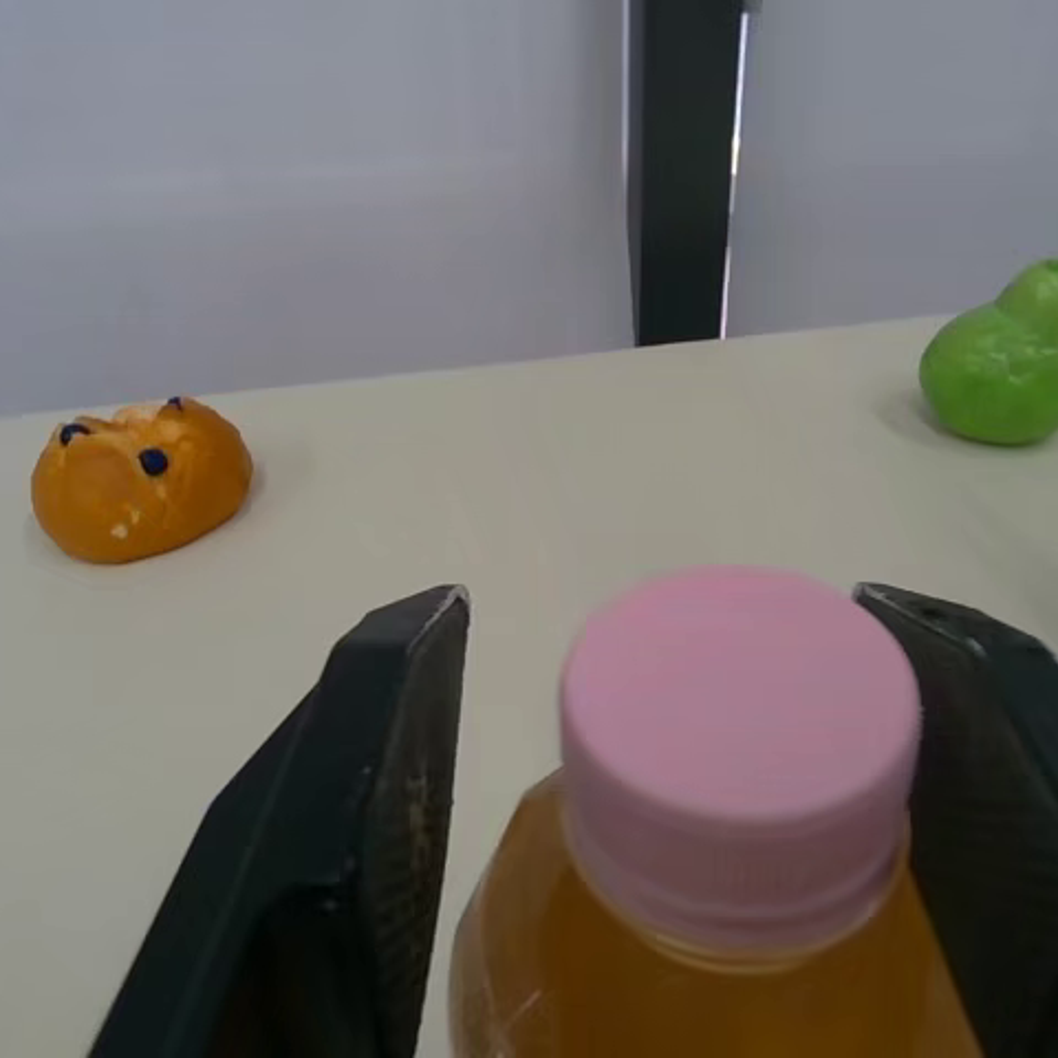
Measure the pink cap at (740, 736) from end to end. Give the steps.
Physical span ~ 3.1 cm
Endpoints: (740, 567), (740, 948)
Span in the image = 948 - 567 = 381 px
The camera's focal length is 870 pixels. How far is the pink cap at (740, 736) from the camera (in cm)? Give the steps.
Distance = focal length * physical span / span in the image = 870 * 3.1 / 381 = 7.1 cm
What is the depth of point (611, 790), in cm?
6.5
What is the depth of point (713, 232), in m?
0.65
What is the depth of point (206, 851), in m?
0.06
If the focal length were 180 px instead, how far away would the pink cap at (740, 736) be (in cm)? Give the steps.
Distance = focal length * physical span / span in the image = 180 * 3.1 / 381 = 1.5 cm
